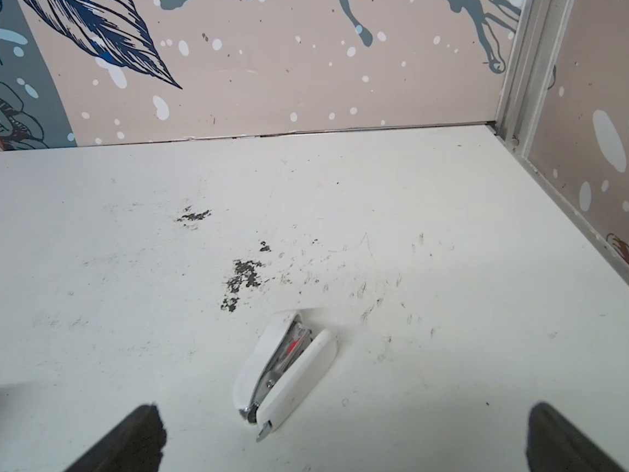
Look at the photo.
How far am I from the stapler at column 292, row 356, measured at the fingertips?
0.115 m
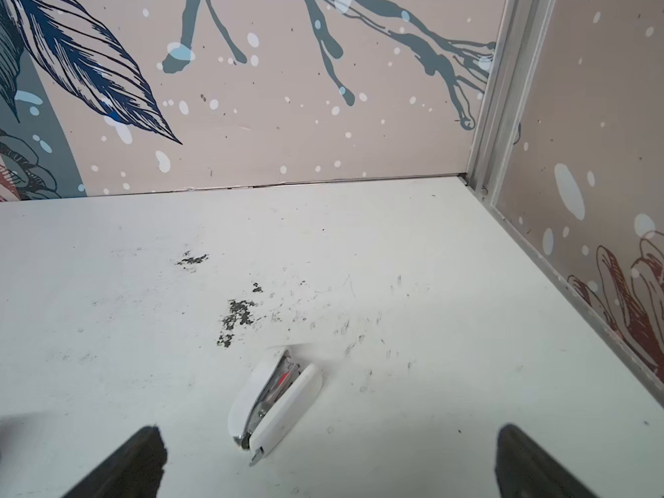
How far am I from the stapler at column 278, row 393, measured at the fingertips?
0.115 m
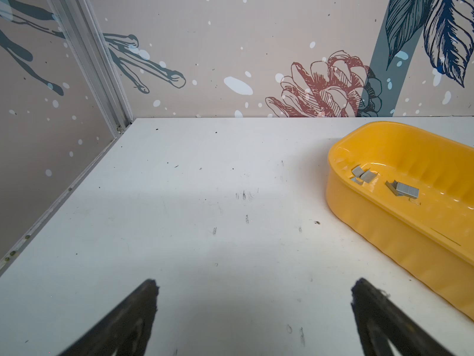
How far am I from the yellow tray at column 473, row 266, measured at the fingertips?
0.158 m
